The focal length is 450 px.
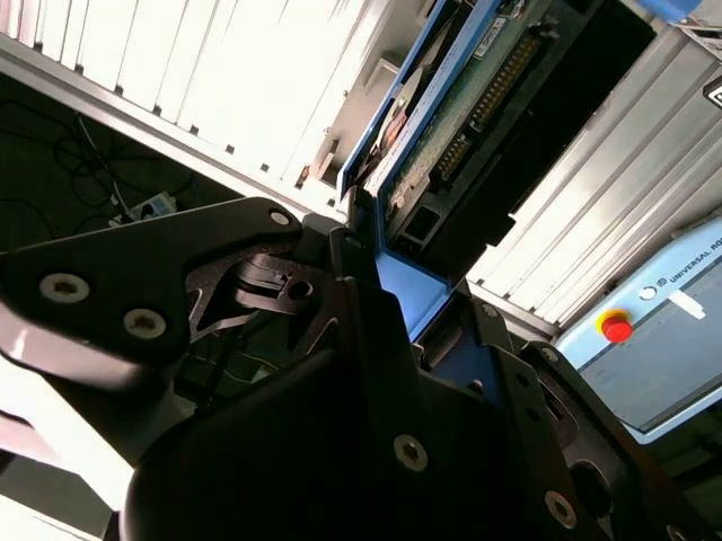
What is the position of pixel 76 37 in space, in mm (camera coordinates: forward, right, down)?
(412, -265, -215)

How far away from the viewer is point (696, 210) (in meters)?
0.467

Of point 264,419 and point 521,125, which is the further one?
point 521,125

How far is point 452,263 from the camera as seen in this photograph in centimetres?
13.5

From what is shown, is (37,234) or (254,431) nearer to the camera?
(254,431)

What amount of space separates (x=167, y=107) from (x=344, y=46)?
0.186m

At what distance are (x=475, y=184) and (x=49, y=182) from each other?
1.618m

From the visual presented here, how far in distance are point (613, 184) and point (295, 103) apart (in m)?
0.334

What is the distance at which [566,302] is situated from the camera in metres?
0.534

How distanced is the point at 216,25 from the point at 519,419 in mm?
433

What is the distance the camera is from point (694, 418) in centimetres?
173.3

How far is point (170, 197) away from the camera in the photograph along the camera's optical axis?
138.6 centimetres

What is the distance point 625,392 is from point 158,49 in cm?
65.6

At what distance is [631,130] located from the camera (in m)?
0.430

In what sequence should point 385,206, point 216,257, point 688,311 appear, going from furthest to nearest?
point 688,311 → point 385,206 → point 216,257

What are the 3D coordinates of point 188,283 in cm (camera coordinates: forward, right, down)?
(8.5, -3.2, 0.3)

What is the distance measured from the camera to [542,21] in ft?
0.347

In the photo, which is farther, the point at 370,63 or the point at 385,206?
the point at 370,63

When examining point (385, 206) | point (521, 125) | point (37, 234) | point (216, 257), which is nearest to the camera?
point (216, 257)

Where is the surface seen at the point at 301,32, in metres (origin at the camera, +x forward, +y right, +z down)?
(0.400, -0.052, -0.213)

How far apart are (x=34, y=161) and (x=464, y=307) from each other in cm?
162.0

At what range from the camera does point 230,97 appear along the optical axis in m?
0.433

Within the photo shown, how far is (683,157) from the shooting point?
0.440 metres
